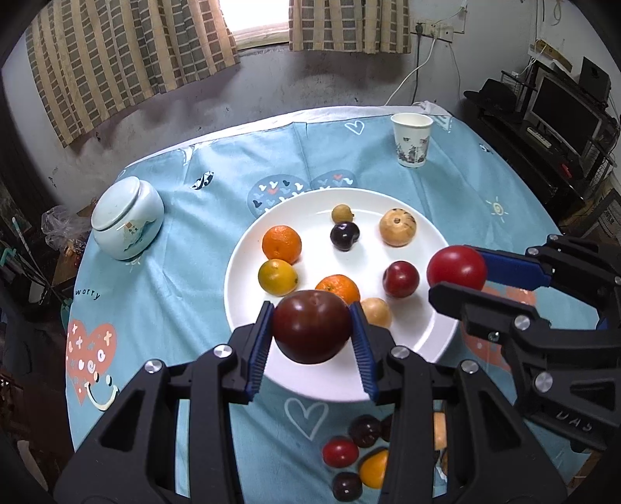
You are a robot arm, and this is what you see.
**Question:** If you measured from the camera, would the spot at pixel (326,173) or the spot at pixel (192,312) be closer?
**Answer:** It looks like the spot at pixel (192,312) is nearer.

**Question:** Estimate how far from the lens the spot at pixel (314,398) is. (Unit: centimeters)
**Answer:** It's 17cm away.

**Question:** How far back from the lens is the spot at pixel (147,202), in centimeters?
**Answer:** Estimated at 29cm.

**Question:** How far does the spot at pixel (479,270) lie from the point of view of this shot, in centimeters?
**Answer:** Close to 9cm.

